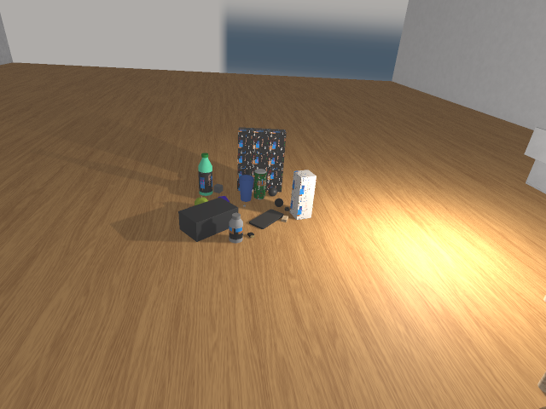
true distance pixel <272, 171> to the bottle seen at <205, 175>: 0.31 m
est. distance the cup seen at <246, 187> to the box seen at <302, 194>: 0.27 m
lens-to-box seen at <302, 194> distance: 1.40 m
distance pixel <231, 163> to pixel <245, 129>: 0.46 m
